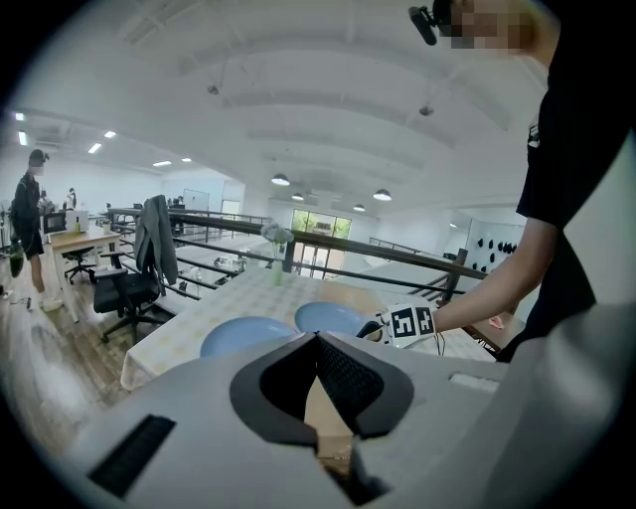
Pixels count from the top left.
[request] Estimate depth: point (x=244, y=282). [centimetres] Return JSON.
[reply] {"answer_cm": 70.1}
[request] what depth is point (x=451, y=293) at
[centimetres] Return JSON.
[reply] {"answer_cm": 108.8}
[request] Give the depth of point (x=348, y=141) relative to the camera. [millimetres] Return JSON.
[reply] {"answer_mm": 3088}
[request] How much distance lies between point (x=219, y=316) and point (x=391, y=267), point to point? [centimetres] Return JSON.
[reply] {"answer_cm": 235.4}
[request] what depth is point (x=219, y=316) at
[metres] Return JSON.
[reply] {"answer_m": 0.425}
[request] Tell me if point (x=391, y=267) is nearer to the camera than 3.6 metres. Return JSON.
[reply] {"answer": true}
